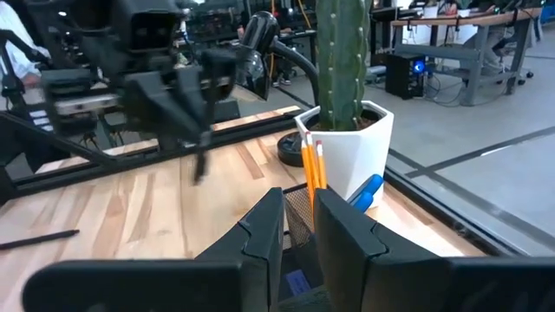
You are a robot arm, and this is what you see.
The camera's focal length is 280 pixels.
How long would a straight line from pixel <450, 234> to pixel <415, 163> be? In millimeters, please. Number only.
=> 1900
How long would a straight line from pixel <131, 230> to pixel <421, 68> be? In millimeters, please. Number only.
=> 3571
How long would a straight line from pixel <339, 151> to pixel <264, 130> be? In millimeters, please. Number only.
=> 396
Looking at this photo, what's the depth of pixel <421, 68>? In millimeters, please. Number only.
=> 3258
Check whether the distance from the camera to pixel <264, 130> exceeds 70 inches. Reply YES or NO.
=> NO
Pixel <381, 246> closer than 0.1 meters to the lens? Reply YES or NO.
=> YES
